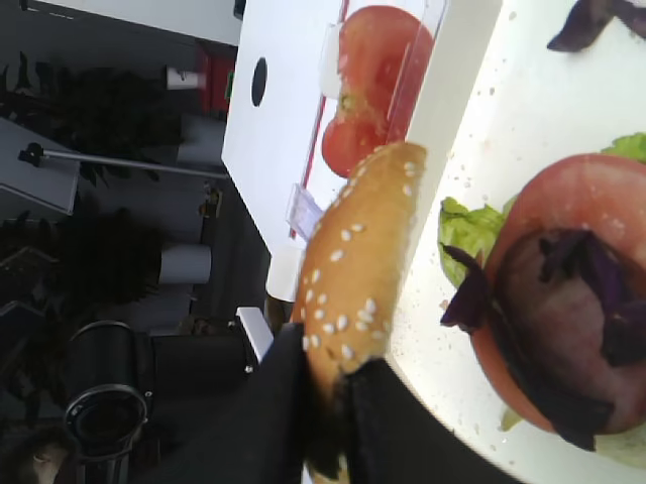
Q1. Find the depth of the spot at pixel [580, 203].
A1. 15.4 cm

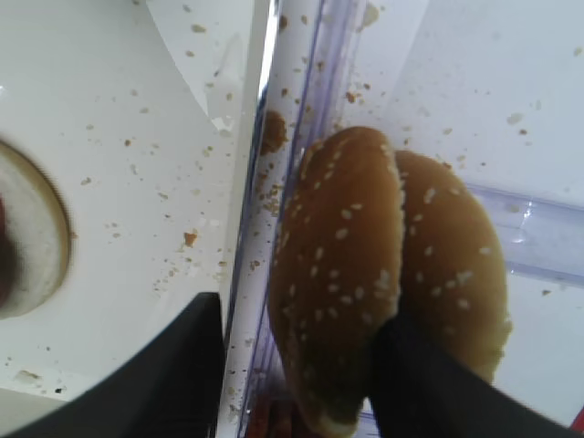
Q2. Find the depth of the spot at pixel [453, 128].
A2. 16.8 cm

